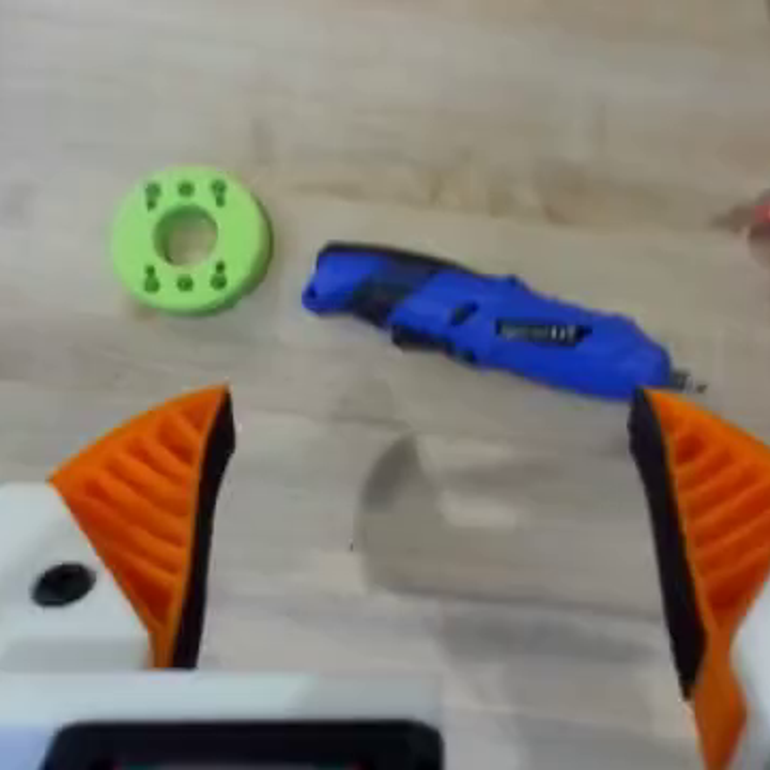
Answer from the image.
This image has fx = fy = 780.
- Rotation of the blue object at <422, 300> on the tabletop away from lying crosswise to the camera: 16°
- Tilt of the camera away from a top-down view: 9°
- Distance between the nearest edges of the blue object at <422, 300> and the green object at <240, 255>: 1.2 inches
